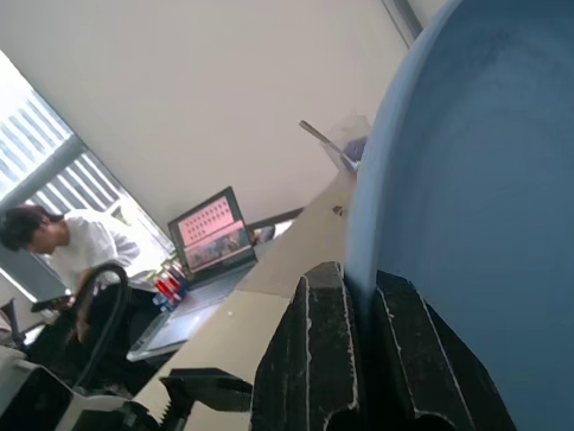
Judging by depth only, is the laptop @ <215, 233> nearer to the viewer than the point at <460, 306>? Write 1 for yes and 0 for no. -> 0
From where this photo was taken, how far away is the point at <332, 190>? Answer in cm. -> 86.0 cm
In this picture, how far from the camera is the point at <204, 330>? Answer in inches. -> 29.1 in
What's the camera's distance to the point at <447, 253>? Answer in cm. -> 12.5 cm
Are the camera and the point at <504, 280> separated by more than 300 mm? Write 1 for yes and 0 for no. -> 0
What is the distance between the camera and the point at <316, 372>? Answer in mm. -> 62 mm
